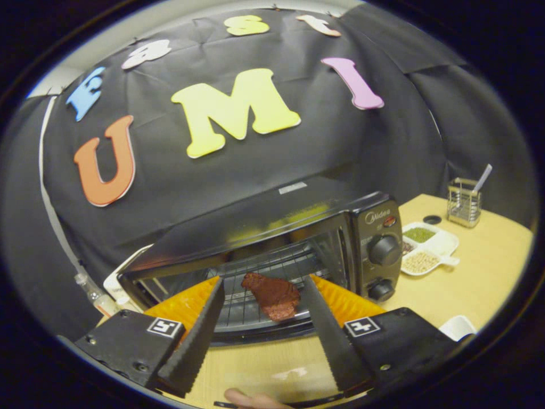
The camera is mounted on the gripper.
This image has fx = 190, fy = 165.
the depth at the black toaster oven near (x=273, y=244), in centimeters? 15.4
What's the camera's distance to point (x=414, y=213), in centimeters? 42.2
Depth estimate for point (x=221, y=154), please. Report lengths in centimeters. 47.4
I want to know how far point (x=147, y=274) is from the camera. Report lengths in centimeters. 15.5
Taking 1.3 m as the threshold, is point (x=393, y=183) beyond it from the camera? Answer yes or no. No.
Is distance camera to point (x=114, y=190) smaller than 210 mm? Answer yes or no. No.
